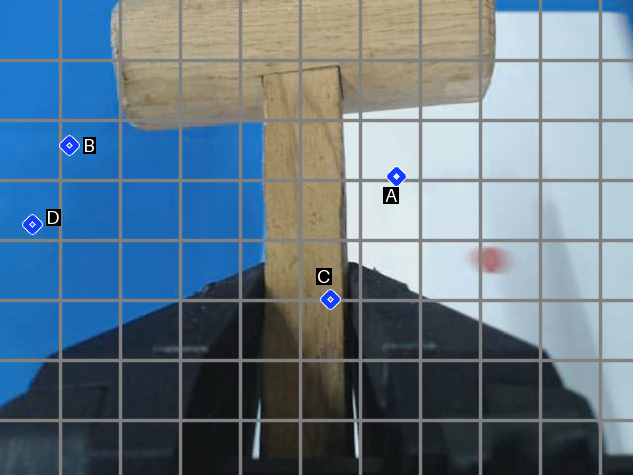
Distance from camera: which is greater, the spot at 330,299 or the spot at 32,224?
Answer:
The spot at 32,224.
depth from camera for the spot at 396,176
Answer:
36.5 cm.
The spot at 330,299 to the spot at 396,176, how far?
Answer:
24.2 cm.
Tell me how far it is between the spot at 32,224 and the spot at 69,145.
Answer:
5.7 cm.
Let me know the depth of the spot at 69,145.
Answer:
38.9 cm.
